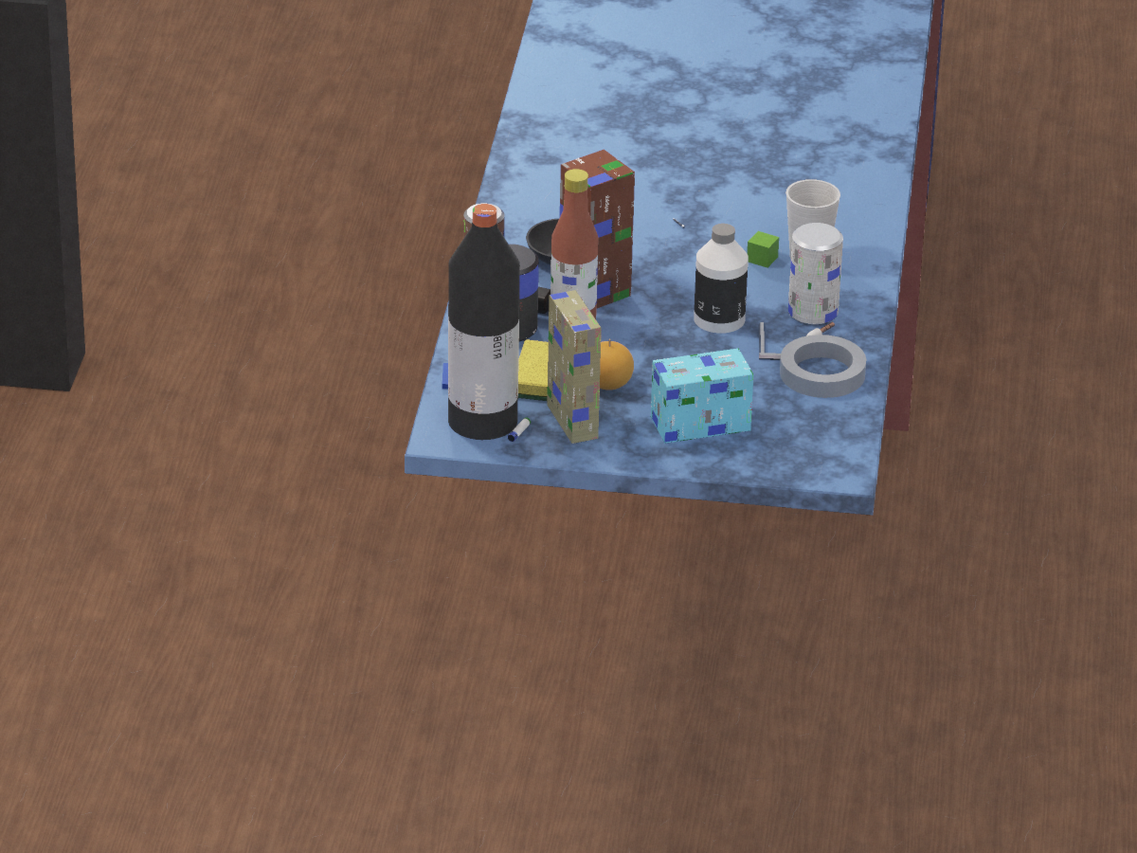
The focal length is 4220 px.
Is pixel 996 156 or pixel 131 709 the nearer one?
pixel 131 709

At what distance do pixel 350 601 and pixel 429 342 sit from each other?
28.77 inches

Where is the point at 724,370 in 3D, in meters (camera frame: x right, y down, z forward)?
(0.195, -0.070, 5.272)

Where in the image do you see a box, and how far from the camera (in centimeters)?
(701, 395), 526.3 centimeters

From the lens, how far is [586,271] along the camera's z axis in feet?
17.804

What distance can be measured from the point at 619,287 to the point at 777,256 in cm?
24.2

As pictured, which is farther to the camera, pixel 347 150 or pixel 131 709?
pixel 347 150

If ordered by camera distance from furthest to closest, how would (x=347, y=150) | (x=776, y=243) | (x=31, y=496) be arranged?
1. (x=347, y=150)
2. (x=31, y=496)
3. (x=776, y=243)

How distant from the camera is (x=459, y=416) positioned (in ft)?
17.329

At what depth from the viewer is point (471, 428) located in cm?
528.2

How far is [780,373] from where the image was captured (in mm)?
5420

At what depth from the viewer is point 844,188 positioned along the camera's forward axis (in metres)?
5.805

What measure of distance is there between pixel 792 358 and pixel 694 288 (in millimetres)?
180

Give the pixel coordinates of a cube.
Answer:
(763, 249)

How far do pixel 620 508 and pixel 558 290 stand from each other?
1279mm

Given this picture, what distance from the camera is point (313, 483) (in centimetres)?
672.5

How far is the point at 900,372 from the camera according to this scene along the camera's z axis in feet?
22.363

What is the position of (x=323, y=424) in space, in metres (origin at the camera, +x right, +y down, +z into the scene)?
(-0.399, -0.004, 6.864)

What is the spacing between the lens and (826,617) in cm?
646.0
